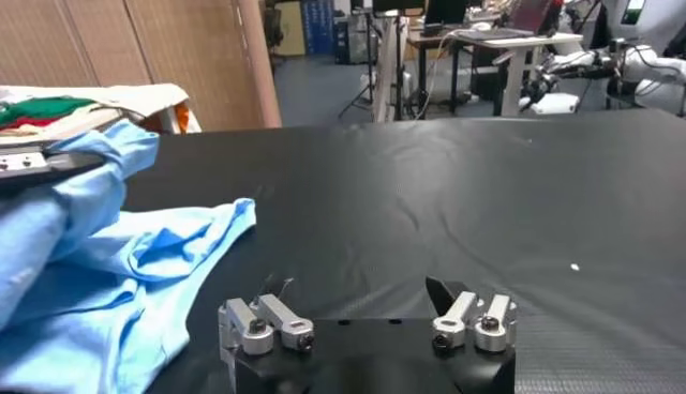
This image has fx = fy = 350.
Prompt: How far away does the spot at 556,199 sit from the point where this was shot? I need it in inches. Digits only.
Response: 14.2

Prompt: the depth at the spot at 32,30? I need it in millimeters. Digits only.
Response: 1777

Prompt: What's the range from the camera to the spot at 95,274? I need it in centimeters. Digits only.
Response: 28.5

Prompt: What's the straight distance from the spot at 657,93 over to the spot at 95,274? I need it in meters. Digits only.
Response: 1.954

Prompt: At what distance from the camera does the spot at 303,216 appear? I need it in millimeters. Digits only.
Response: 378

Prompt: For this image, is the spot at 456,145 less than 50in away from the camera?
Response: yes

